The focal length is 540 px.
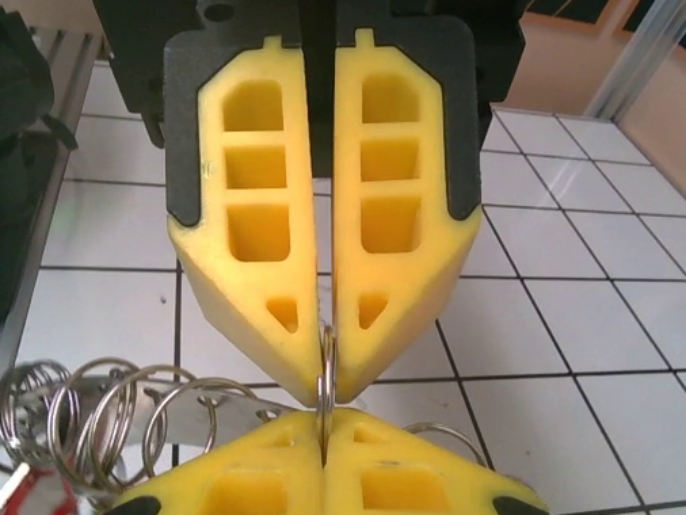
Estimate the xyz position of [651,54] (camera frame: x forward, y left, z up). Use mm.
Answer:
(758, -429, 283)

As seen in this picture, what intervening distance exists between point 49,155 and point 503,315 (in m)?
0.409

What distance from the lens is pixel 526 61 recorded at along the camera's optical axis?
2.472 feet

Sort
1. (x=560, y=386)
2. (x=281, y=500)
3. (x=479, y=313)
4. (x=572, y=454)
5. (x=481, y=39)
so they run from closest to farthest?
(x=281, y=500) → (x=481, y=39) → (x=572, y=454) → (x=560, y=386) → (x=479, y=313)

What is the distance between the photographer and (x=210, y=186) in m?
0.093

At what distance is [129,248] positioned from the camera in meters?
0.404

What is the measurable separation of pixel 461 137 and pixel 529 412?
1.127ft

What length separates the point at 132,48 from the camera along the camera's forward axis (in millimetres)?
119

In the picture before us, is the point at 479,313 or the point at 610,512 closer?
the point at 610,512

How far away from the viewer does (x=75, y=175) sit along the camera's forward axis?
0.443 meters

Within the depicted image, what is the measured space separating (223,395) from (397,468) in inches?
2.14

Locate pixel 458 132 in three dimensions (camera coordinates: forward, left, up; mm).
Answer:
(97, -21, 23)

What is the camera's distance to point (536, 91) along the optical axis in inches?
31.08

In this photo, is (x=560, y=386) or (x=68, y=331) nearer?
(x=68, y=331)

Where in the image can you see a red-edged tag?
[33,510]

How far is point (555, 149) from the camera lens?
684mm

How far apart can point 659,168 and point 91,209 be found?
69.1 centimetres

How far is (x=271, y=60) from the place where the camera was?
0.099m
